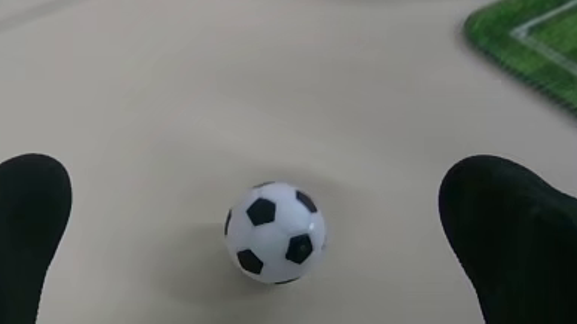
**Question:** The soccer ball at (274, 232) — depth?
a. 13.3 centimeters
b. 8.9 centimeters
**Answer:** a. 13.3 centimeters

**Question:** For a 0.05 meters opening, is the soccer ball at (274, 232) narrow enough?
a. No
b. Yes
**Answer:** b. Yes

